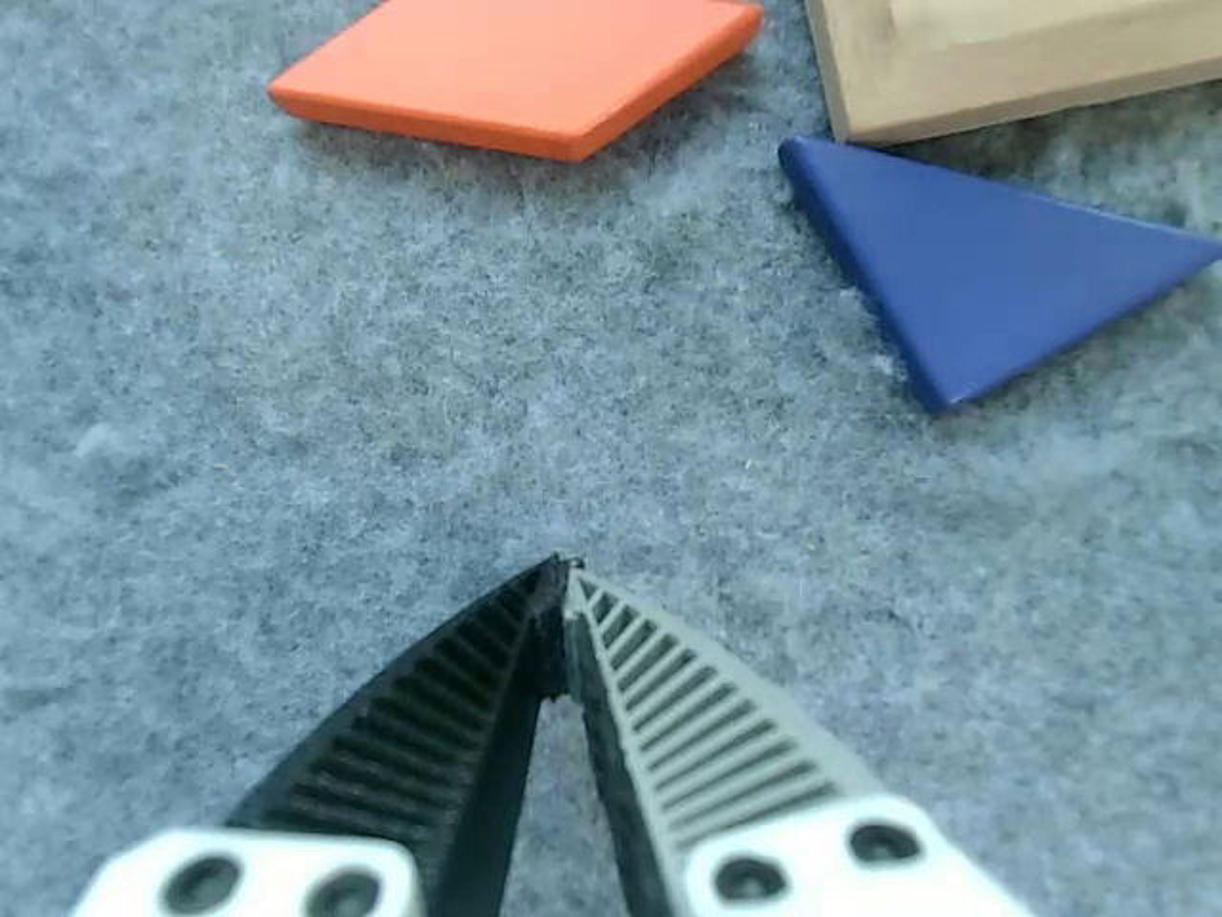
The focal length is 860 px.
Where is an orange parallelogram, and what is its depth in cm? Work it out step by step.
Position in the image: (514, 67)
Edge pixels: (272, 81), (699, 81)
Apparent size = 699 - 272 = 427 px
Physical size ≈ 6.4 cm
Depth = focal length · physical size / apparent size = 860 · 6.4 / 427 = 12.9 cm
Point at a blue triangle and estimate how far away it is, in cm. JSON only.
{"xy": [993, 260], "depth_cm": 12.0}
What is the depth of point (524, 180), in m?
0.135
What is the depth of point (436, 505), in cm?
13.3
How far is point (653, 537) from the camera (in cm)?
13.0
